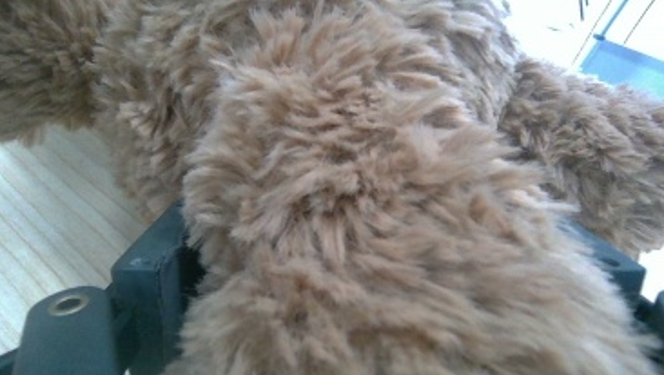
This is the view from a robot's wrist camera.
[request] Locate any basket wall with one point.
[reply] This photo doesn't show any basket wall.
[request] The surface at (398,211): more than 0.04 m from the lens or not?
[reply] yes
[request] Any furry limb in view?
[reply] yes
